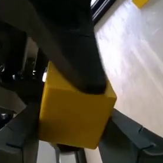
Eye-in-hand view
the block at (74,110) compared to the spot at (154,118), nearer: block at (74,110)
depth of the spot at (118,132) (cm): 7.8
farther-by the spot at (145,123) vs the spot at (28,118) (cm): 30.0
